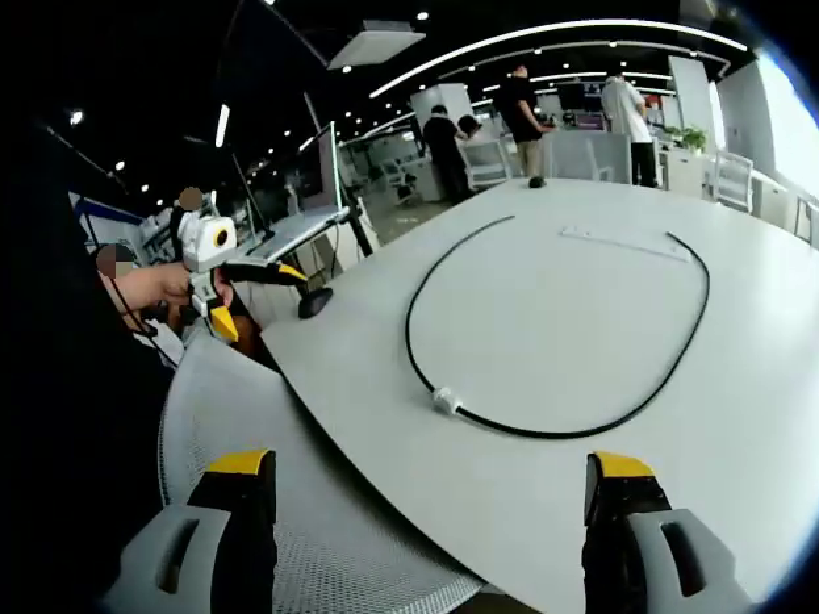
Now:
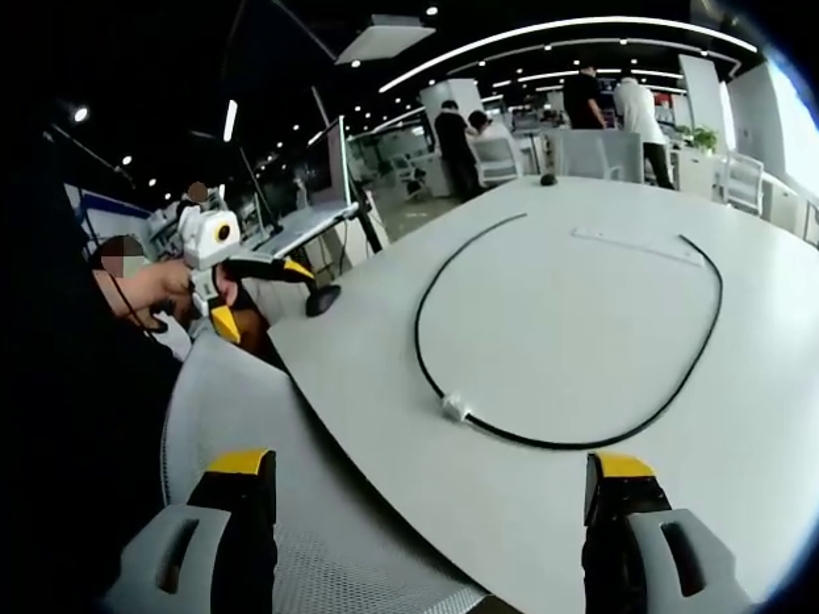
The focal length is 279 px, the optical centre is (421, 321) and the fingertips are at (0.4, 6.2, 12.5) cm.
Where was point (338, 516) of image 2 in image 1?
[334, 511]
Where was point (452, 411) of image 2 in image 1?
[443, 405]
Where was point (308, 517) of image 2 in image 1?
[305, 514]
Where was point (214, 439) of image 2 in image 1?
[211, 440]
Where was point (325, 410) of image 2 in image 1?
[319, 410]
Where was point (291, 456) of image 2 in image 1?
[288, 456]
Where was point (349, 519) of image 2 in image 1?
[344, 515]
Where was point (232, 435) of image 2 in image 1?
[228, 436]
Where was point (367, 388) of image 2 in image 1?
[360, 386]
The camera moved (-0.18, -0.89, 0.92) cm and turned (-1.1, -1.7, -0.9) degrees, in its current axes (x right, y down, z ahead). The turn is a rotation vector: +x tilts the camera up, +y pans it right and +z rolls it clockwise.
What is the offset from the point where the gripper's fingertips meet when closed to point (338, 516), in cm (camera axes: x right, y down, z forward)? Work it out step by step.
In image 1: (334, 511)
Lens distortion: too large to triangulate
Depth by eye ~ 20.3 cm
Right of the camera ~ -7.7 cm
Down from the camera ~ 17.9 cm
Offset = (right, down, depth) - fingertips = (-7.7, 17.9, 20.3) - (0.4, 6.2, 12.5) = (-8.1, 11.7, 7.8) cm
Between the fingers? no
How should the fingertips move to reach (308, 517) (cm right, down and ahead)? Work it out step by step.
In image 1: (305, 514)
Lens distortion: too large to triangulate
Depth by eye ~ 18.1 cm
Right of the camera ~ -9.7 cm
Down from the camera ~ 16.8 cm
Offset = (right, down, depth) - fingertips = (-9.7, 16.8, 18.1) - (0.4, 6.2, 12.5) = (-10.1, 10.6, 5.6) cm
Between the fingers? no
